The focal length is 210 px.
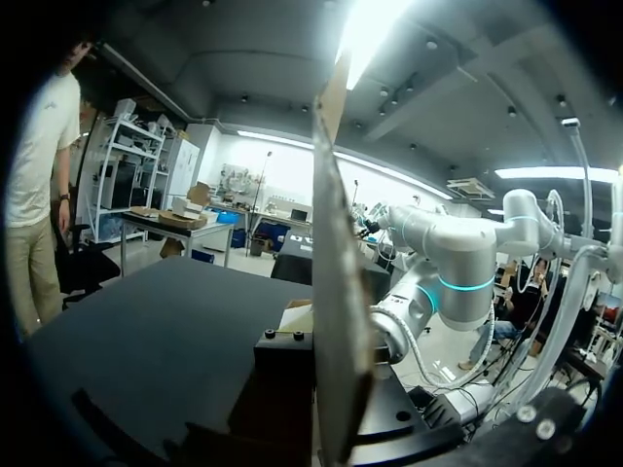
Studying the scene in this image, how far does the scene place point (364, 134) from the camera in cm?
402.3

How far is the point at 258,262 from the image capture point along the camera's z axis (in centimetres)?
339.2

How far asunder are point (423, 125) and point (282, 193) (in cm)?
340.3

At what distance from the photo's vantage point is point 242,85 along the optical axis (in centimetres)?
292.1

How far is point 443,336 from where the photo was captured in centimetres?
196.2

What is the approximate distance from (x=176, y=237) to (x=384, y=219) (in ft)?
4.823

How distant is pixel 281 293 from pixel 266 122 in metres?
4.426

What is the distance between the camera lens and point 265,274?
290.8 cm

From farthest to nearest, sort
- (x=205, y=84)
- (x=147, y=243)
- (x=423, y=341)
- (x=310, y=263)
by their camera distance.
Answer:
(x=205, y=84)
(x=147, y=243)
(x=423, y=341)
(x=310, y=263)

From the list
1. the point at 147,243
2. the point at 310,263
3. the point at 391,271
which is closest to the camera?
the point at 310,263

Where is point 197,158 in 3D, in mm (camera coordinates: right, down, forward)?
(-2642, -1768, 3557)

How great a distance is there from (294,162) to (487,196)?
493.3 cm

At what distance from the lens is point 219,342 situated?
0.319 meters

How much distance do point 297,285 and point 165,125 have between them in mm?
3538

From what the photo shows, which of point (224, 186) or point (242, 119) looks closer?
point (242, 119)

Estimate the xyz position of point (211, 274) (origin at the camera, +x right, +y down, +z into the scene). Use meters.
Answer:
(-0.361, 0.114, 0.606)

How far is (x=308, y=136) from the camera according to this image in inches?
161.95

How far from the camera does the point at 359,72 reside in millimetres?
1510

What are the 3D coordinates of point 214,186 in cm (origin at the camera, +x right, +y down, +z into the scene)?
(-252.9, -129.8, 431.8)

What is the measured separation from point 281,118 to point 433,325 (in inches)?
189.08

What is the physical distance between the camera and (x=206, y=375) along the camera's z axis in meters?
0.230

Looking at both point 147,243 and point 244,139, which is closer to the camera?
point 147,243

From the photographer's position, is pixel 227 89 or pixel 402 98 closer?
pixel 402 98
